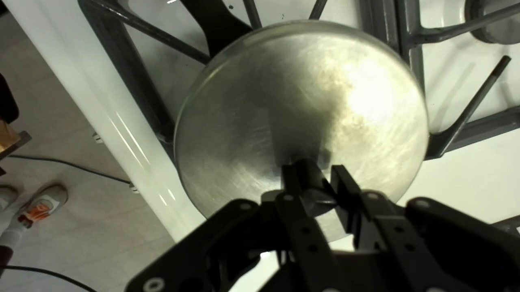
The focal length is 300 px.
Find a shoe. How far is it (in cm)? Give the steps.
Location: (49, 199)
Edges: (35, 194), (49, 215)
Size in the image = sqrt((49 - 35)^2 + (215 - 194)^2) = 25 px
Real size ≈ 11.7 cm
Distance = focal length * real size / size in the image = 300 * 11.7 / 25 = 140.4 cm
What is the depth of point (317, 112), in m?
0.15
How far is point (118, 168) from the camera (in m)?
1.35
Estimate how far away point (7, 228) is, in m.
1.41
